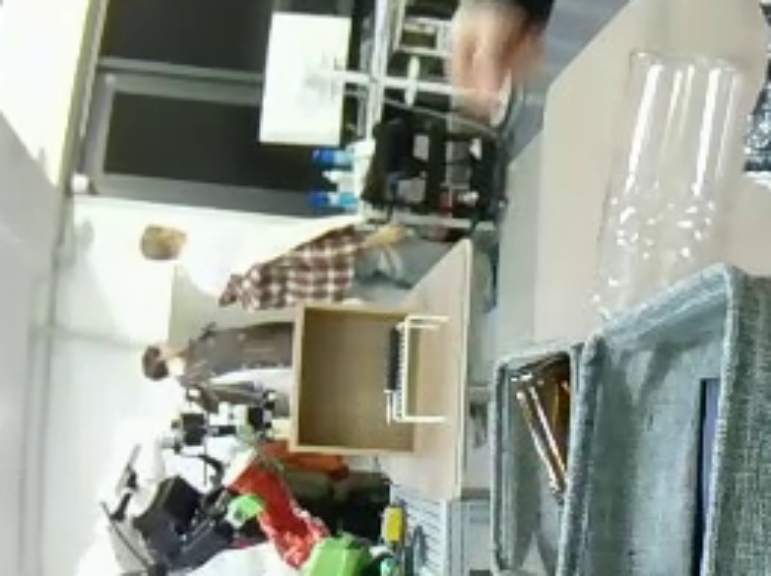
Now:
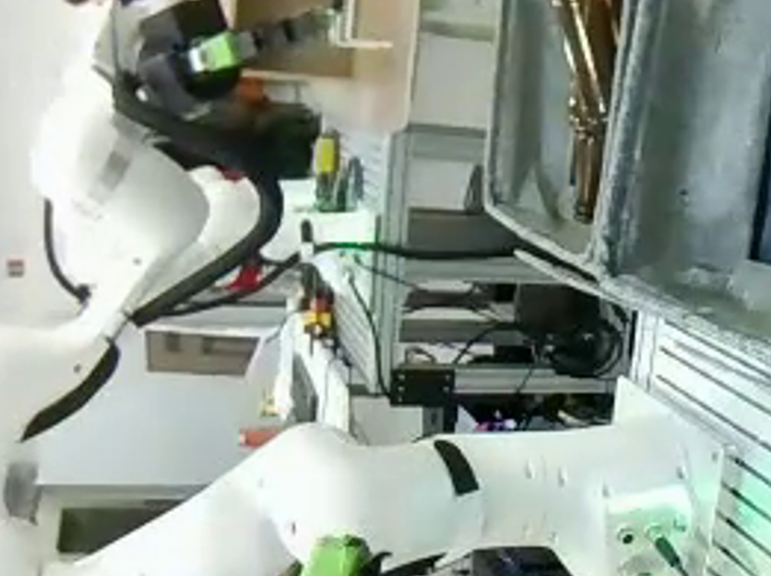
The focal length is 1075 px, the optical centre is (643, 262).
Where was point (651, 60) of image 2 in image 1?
[591, 442]
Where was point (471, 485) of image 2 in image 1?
out of view
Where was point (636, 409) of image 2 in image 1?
out of view
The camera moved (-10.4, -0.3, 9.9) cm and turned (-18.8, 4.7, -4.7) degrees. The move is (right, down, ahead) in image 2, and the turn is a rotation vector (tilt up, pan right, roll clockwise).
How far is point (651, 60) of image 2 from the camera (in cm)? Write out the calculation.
Match in image 1: (591, 442)
Lens distortion: small
Without the rotation = (591, 442) rotated by (18.8, -4.7, 4.7) degrees = (501, 78)
Disparity in x = 501 - 651 = -150 px
Pixels from centre = 501 - 643 = -142 px
Depth = (focal length · move right - pixels from centre · move ahead) / disparity = (1075 · (-10.4) - (-142) · 9.9) / (-150) = (-11180 - (-1405.8)) / (-150) = -9774.2 / (-150) = 65.2 cm
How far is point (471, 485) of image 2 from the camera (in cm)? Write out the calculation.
Match in image 1: out of view, so can't triangulate
Estimated depth ≈ 92.5 cm
